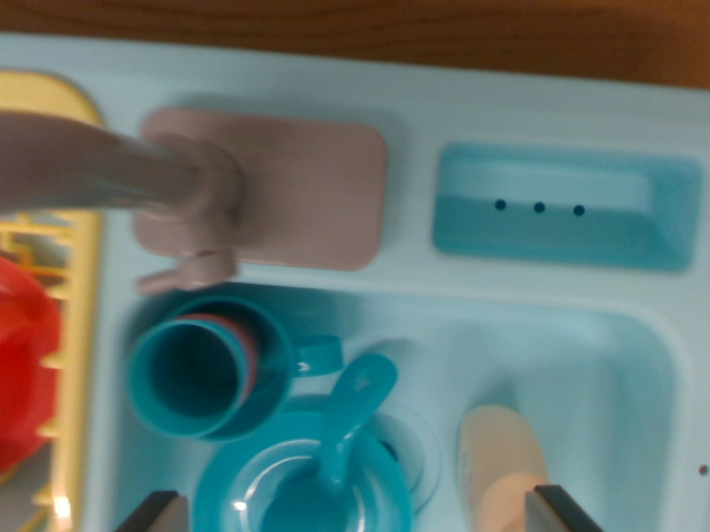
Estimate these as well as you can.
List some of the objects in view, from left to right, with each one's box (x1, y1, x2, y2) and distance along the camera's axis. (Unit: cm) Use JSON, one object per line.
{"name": "yellow dish rack", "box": [0, 71, 101, 532], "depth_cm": 23.6}
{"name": "light blue toy sink", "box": [0, 35, 710, 532], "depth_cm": 26.0}
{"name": "red bowl", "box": [0, 258, 61, 472], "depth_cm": 28.1}
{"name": "gray toy faucet", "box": [0, 112, 242, 294], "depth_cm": 17.5}
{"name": "blue cup", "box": [128, 296, 343, 441], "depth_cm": 27.1}
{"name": "pink cup", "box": [175, 314, 258, 407], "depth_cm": 25.3}
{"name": "blue bowl", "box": [193, 411, 413, 532], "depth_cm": 30.2}
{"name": "blue spoon", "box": [262, 354, 397, 532], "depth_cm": 28.6}
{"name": "beige cylindrical object", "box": [459, 405, 549, 532], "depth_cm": 24.7}

